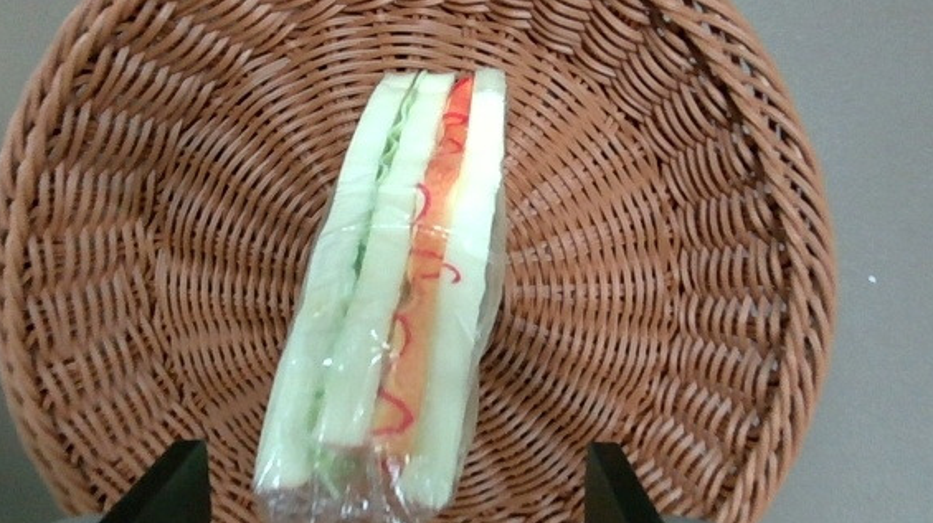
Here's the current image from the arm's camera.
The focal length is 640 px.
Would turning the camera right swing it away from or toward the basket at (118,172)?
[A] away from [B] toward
[A] away from

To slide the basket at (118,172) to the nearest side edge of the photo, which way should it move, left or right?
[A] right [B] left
[B] left

